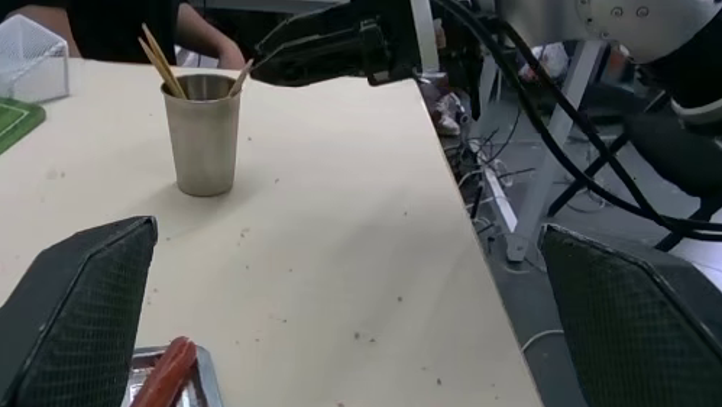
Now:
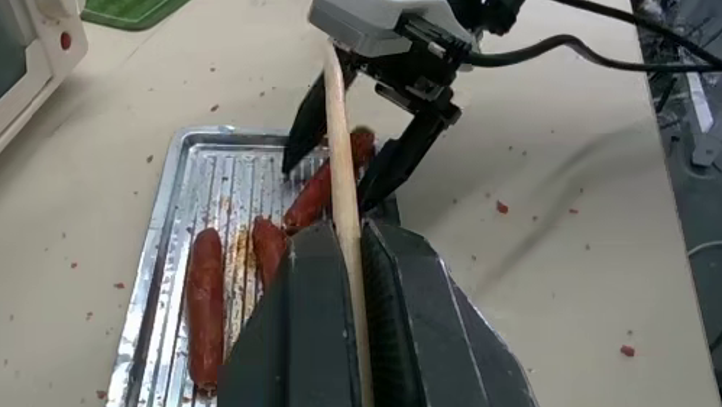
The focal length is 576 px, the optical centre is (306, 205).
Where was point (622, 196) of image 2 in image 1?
[476, 375]
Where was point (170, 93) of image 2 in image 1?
out of view
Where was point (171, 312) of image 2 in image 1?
out of view
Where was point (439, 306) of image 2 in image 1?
on the gripper
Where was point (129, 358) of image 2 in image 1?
out of view
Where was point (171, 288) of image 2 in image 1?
out of view
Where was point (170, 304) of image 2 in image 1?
out of view
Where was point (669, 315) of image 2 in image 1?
out of view
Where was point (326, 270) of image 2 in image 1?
on the gripper
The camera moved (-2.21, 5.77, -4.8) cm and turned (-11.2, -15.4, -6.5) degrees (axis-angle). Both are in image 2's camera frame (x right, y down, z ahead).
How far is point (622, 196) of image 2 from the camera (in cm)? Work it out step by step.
Match in image 1: (476, 375)
Lens distortion: small
Without the rotation = (476, 375) rotated by (11.2, 15.4, 6.5) degrees = (635, 299)
Disparity in y = 299 − 196 = 103 px
Pixels from centre = 299 − 205 = 94 px
Depth = (focal length × move down − pixels from centre × move ahead) / disparity = (576 × 5.77 − 94 × (-4.8)) / 103 = (3323.52 − (-451.2)) / 103 = 3774.72 / 103 = 36.6 cm
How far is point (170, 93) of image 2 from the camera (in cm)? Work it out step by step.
Match in image 1: out of view, so can't triangulate
Depth ≈ 44.3 cm
